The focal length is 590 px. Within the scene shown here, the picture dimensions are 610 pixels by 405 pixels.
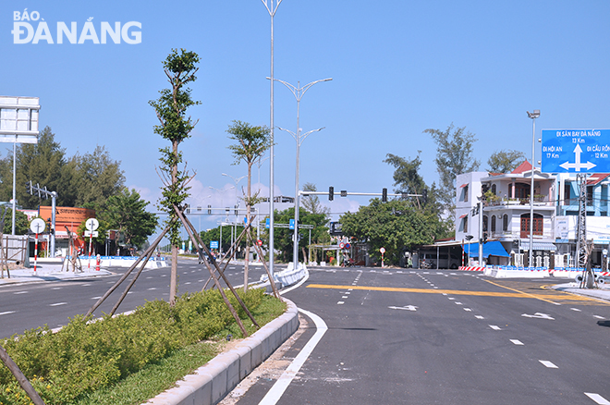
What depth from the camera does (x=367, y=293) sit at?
25719 mm

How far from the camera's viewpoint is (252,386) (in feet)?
24.8

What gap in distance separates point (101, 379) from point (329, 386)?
3252 millimetres

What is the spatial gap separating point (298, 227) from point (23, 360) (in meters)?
32.8

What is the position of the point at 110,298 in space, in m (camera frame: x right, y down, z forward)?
(-6.47, 3.18, 19.78)

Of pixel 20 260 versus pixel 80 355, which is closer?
pixel 80 355

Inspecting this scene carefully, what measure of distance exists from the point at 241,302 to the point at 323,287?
18.6m

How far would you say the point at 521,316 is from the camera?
707 inches

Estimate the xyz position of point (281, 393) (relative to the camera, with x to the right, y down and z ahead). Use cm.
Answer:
(-29, 233, 727)

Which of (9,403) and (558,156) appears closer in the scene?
(9,403)

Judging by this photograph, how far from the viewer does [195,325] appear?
9.28 m

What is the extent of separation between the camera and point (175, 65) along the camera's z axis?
36.4ft

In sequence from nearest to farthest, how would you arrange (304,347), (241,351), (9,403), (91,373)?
(9,403) < (91,373) < (241,351) < (304,347)

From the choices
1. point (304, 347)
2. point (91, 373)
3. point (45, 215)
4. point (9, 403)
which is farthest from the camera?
point (45, 215)

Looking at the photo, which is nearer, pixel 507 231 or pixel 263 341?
pixel 263 341

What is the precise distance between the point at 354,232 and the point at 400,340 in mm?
66943

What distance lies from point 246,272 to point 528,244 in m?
53.8

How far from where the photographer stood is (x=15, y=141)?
2383cm

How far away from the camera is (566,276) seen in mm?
47812

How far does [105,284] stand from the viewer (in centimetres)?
2875

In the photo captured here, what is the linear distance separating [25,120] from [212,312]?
16.9 metres

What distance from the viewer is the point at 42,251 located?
2719 inches

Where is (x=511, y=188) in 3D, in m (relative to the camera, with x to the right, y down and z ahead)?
(23.79, -1.65, 68.50)
